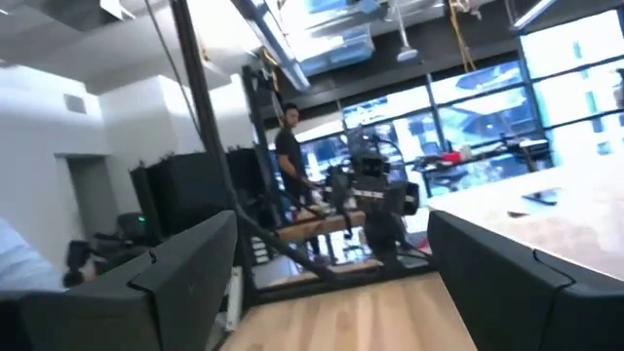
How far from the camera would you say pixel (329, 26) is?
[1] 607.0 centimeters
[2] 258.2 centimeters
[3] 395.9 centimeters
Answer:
3
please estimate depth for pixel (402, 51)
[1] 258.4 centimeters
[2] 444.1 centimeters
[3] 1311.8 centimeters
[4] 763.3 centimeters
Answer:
2
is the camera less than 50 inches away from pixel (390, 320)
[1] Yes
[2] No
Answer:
1
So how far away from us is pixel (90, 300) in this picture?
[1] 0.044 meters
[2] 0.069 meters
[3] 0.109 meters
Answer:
1
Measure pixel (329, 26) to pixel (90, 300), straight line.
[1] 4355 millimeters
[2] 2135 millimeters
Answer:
1
